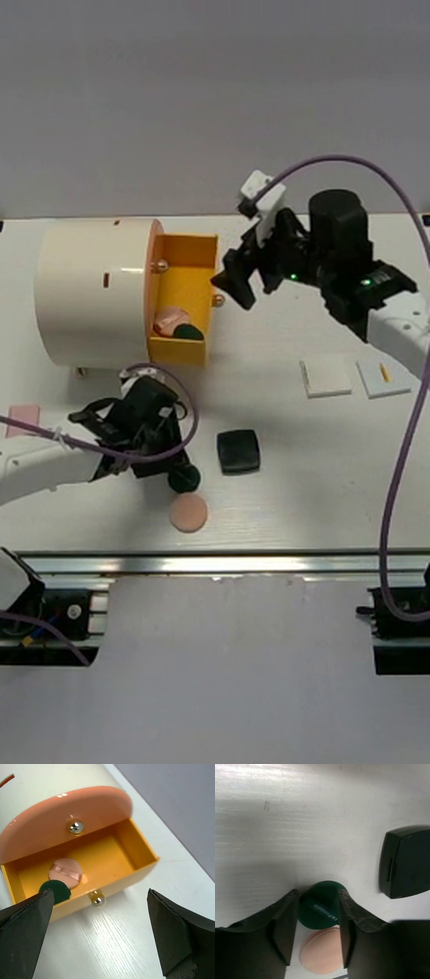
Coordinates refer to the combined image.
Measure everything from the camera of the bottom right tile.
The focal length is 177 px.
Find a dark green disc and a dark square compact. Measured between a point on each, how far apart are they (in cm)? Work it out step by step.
Dark green disc: at (320, 906), depth ~ 15.7 cm
Dark square compact: at (416, 861), depth ~ 15.8 cm
Gap across the image ~ 9.5 cm
Depth gap = 15.8 - 15.7 = 0.1 cm
Total distance = sqrt(gap across the image**2 + depth gap**2) = sqrt(9.5**2 + 0.1**2) = 9.5 cm
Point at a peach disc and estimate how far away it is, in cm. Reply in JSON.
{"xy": [320, 954], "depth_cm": 18.3}
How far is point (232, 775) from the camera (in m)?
0.102
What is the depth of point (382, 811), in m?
0.147
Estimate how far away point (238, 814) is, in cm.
11.1
